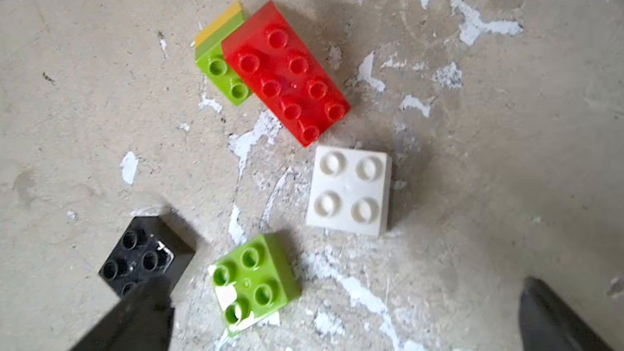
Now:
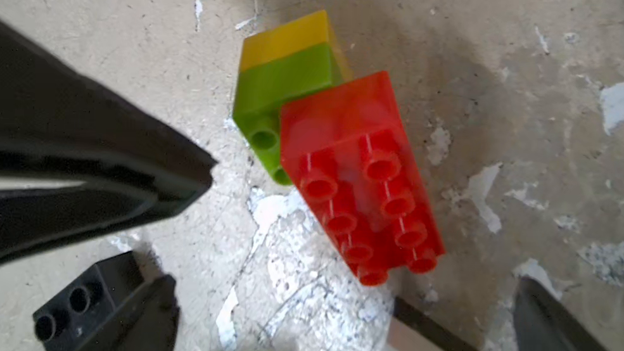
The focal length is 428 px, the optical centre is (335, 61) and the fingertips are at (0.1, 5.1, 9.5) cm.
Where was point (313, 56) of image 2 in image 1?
[234, 18]
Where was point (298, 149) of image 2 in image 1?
[231, 50]
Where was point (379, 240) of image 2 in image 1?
[303, 103]
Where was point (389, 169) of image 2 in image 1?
[280, 37]
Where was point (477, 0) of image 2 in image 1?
out of view
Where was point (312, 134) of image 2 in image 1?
[237, 40]
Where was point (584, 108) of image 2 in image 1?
[408, 0]
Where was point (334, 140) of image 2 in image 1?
[248, 35]
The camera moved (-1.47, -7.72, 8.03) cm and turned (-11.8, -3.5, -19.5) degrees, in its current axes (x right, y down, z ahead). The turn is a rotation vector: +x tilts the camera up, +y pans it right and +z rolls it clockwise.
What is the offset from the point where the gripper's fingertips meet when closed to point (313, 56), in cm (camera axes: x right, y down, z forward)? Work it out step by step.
Same point in image 1: (234, 18)
Lens distortion: small
Corrected for the turn = (234, 18) rotated by (11.8, 3.5, 19.5) degrees = (293, -100)
Disparity in y = -100 - 56 = -156 px
Pixels from centre = -100 - 61 = -161 px
Depth = (focal length * move down - pixels from centre * move ahead) / disparity = (428 * (-7.72) - (-161) * 8.03) / (-156) = (-3304.16 - (-1292.83)) / (-156) = -2011.33 / (-156) = 12.9 cm
Right of the camera = (x - centre x) * depth / focal length = (313 - 335) * 12.9 / 428 = -0.7 cm
Down from the camera = (y - centre y) * depth / focal length = (56 - 61) * 12.9 / 428 = -0.2 cm
From the fingertips = (right, down, depth) - fingertips = (-0.7, -0.2, 12.9) - (0.1, 5.1, 9.5) = (-0.8, -5.3, 3.4) cm
Would closing now pinch that exact spot? no
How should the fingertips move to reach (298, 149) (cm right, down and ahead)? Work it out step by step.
Same point in image 1: (231, 50)
Lens distortion: small
Corrected for the turn = (231, 50) rotated by (11.8, 3.5, 19.5) degrees = (280, -68)
Disparity in y = -68 - 149 = -217 px
Pixels from centre = -68 - 61 = -129 px
Depth = (focal length * move down - pixels from centre * move ahead) / disparity = (428 * (-7.72) - (-129) * 8.03) / (-217) = (-3304.16 - (-1035.87)) / (-217) = -2268.29 / (-217) = 10.5 cm
Right of the camera = (x - centre x) * depth / focal length = (298 - 335) * 10.5 / 428 = -0.9 cm
Down from the camera = (y - centre y) * depth / focal length = (149 - 61) * 10.5 / 428 = 2.2 cm
From the fingertips = (right, down, depth) - fingertips = (-0.9, 2.2, 10.5) - (0.1, 5.1, 9.5) = (-1.0, -2.9, 1.0) cm
Would closing now pinch that exact spot? no
